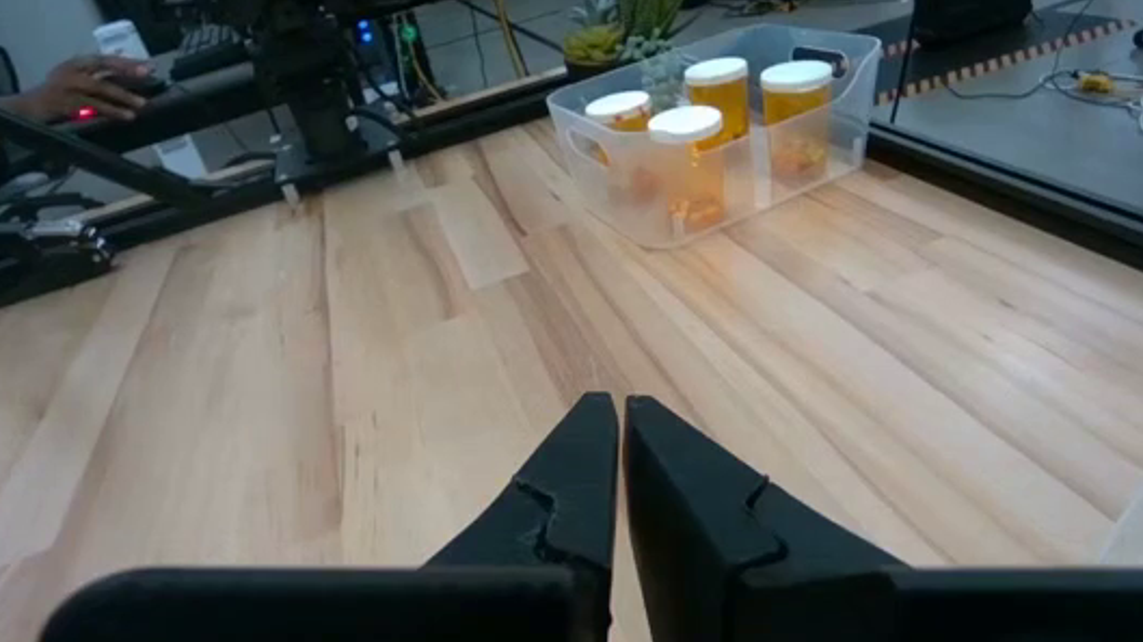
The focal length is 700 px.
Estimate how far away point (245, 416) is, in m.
0.387
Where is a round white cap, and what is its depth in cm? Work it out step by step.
Position in the image: (796, 76)
Opposite edges: (761, 76), (830, 76)
Size in pixels = 830 - 761 = 69 px
Actual size ~ 4.4 cm
Distance from the camera = focal length * actual size / size in pixels = 700 * 4.4 / 69 = 44.6 cm
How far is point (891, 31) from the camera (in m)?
3.460
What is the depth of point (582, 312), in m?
0.404
